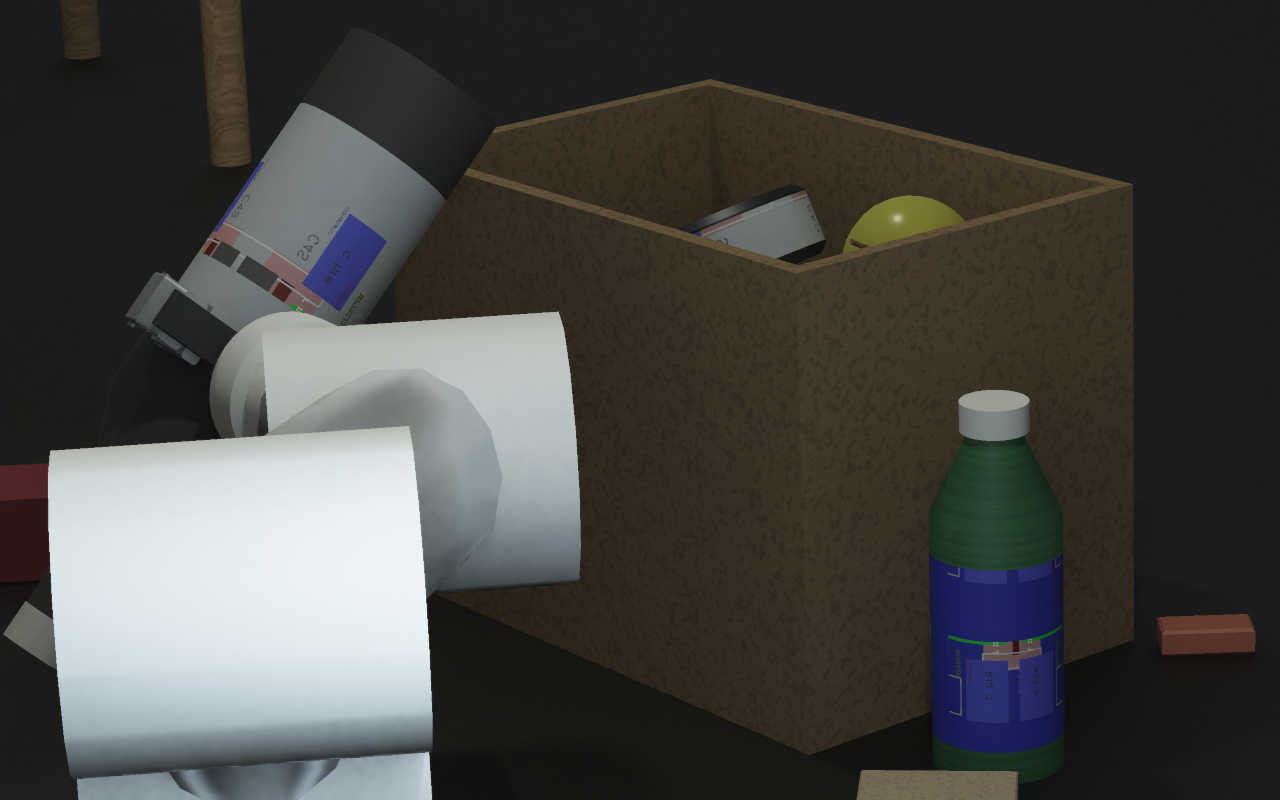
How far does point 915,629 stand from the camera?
6.024 feet

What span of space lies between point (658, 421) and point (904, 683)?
16.0 cm

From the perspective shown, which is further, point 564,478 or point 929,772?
point 929,772

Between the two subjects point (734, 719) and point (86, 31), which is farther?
point (86, 31)

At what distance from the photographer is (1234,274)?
2498mm

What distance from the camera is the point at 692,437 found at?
182.8 centimetres

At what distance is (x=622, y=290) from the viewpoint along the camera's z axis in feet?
6.05

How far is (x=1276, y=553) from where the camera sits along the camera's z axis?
203.2 centimetres

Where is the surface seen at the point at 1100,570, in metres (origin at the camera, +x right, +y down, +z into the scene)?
(0.212, 0.079, 1.904)

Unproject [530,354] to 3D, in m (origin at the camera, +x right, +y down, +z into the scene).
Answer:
(-0.042, -0.017, 1.568)

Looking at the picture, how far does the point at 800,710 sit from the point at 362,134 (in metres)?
0.32

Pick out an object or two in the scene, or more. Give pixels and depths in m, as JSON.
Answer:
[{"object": "block", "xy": [1205, 635], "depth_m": 1.903}]

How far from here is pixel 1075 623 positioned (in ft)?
6.24

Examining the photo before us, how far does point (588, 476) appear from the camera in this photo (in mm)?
1898

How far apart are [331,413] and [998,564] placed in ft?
1.28

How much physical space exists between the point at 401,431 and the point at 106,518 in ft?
0.33

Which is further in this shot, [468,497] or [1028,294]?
[1028,294]

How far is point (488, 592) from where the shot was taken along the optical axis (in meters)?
1.99
